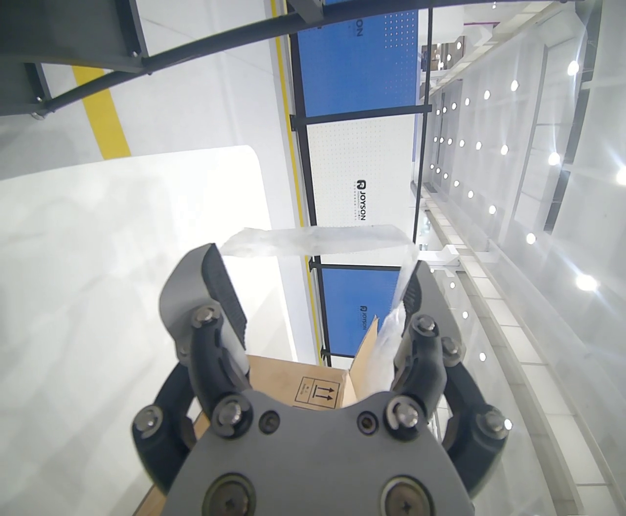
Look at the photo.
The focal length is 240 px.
The distance between the camera and pixel x=508, y=123 comes out to 422 centimeters.
The distance between the camera and pixel x=226, y=121 comes out to 123 centimeters.
The distance between the camera and pixel x=424, y=67 comes out to 178 centimeters.
